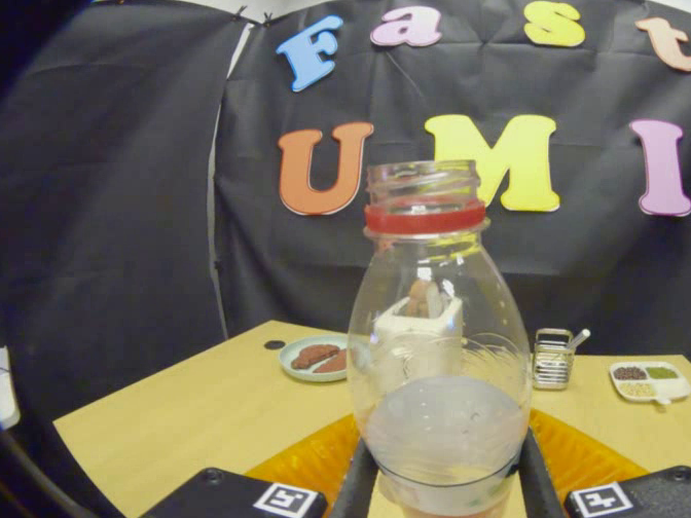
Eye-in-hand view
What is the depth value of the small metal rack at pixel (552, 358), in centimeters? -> 48.3 cm
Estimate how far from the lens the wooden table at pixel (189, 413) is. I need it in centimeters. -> 51.5 cm
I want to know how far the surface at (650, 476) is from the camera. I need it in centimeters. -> 4.1 cm
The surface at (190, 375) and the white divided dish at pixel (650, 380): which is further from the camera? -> the surface at (190, 375)
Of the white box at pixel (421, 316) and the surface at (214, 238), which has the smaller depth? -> the white box at pixel (421, 316)
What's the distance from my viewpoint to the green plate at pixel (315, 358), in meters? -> 0.699 m
